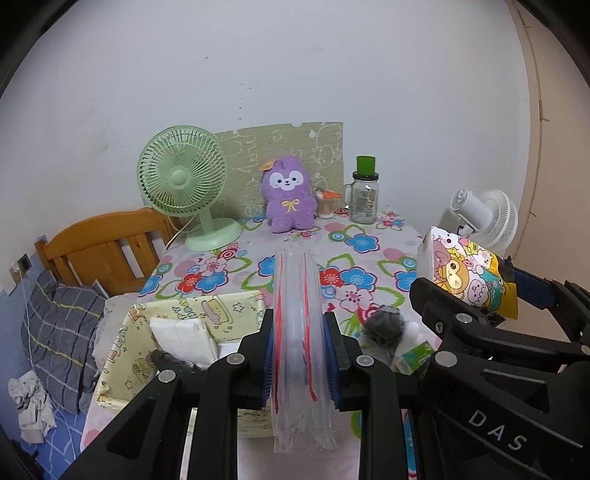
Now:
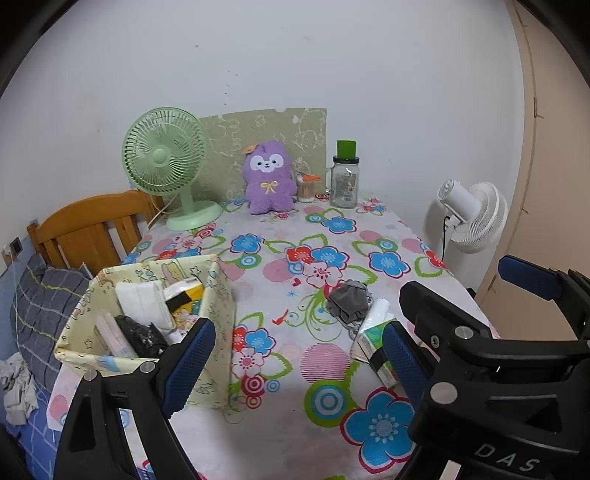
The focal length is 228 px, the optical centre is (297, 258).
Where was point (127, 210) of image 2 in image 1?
[141, 228]
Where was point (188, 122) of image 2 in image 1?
[207, 141]
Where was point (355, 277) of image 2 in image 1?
[385, 300]
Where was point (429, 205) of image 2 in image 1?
[441, 214]
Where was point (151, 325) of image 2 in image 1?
[196, 363]
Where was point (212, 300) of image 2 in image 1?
hidden
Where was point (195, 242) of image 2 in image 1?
[220, 264]
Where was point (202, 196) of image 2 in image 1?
[219, 213]
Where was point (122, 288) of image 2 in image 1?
[157, 325]
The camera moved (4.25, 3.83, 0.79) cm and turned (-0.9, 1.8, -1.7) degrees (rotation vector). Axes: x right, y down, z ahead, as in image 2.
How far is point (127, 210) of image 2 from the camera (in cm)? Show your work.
In image 1: (141, 228)
Lens distortion: too large to triangulate
Depth ≈ 62.0 cm
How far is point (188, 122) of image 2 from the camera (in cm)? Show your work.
In image 1: (207, 141)
Lens distortion: too large to triangulate
Depth ≈ 38.8 cm
